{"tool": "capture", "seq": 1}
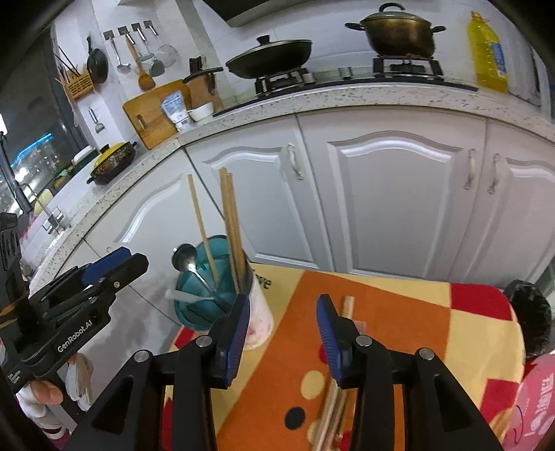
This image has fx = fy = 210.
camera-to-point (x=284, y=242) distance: 844 mm
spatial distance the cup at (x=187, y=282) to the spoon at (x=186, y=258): 36 mm
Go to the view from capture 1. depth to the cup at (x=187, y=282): 285 mm
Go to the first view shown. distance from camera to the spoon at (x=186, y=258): 276 mm
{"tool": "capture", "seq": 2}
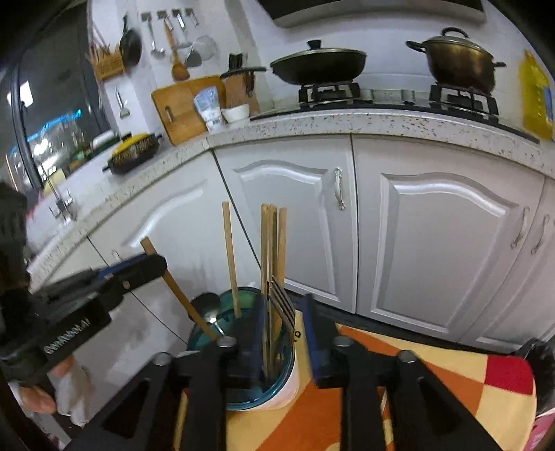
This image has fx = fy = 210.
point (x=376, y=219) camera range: 468 mm
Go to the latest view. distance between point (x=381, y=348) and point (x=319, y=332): 240 mm
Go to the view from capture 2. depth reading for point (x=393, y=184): 387 mm
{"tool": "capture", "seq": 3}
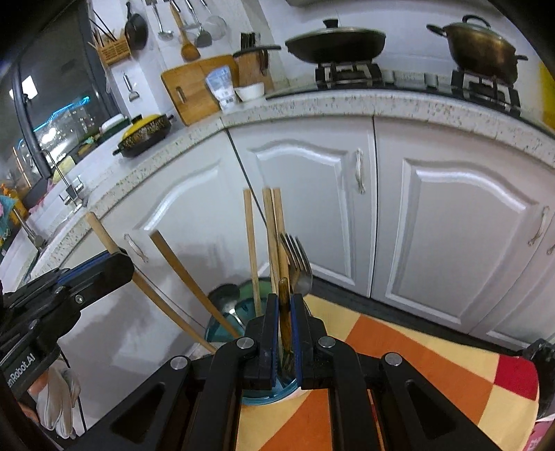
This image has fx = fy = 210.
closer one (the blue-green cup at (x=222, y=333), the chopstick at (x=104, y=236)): The chopstick
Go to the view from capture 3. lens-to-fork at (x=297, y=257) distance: 169 mm
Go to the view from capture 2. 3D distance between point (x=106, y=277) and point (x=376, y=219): 505 mm
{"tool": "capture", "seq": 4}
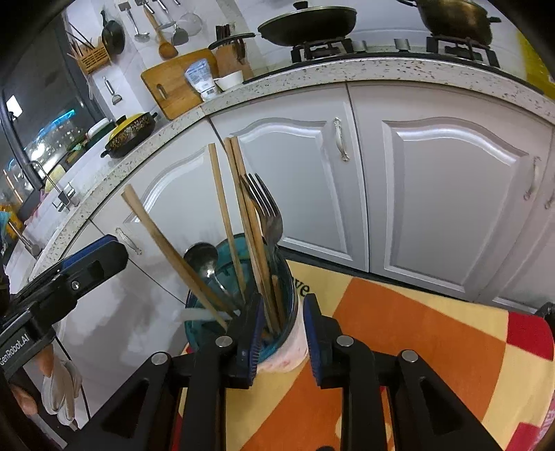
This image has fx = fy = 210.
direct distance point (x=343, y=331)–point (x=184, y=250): 562 mm
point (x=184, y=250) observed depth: 641 mm
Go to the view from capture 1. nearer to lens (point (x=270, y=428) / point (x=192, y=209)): Point (x=270, y=428)
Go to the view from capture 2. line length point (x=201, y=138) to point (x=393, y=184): 570 mm
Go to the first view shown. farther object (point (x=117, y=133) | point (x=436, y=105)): Point (x=117, y=133)
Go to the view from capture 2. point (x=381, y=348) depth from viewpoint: 257 mm
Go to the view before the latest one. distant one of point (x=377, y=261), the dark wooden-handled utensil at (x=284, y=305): Point (x=377, y=261)
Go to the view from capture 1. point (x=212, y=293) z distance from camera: 300 mm
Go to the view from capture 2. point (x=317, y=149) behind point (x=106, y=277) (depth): 325 mm
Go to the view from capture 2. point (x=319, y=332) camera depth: 87 mm
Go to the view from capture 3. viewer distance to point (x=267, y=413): 228 mm
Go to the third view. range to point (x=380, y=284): 680 mm
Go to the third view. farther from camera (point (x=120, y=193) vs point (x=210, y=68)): Point (x=210, y=68)
